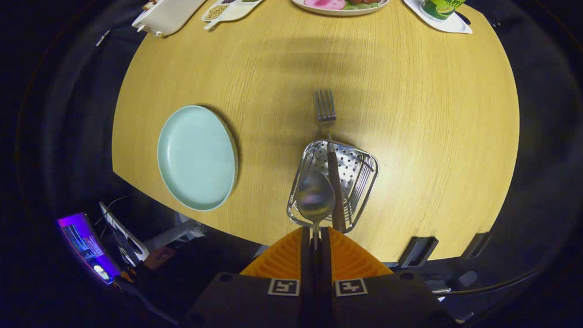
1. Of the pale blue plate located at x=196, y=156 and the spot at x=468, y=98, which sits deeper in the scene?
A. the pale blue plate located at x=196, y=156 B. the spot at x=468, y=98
A. the pale blue plate located at x=196, y=156
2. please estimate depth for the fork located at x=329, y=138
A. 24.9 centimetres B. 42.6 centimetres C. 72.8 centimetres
A. 24.9 centimetres
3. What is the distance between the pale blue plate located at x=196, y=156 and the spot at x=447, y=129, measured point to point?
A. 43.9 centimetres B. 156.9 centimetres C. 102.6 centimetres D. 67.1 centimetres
A. 43.9 centimetres
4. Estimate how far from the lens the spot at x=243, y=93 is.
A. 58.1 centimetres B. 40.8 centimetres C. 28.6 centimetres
C. 28.6 centimetres
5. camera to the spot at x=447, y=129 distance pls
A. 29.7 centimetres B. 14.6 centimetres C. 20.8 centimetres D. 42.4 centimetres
C. 20.8 centimetres
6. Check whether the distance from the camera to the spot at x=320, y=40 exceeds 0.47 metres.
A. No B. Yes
A. No
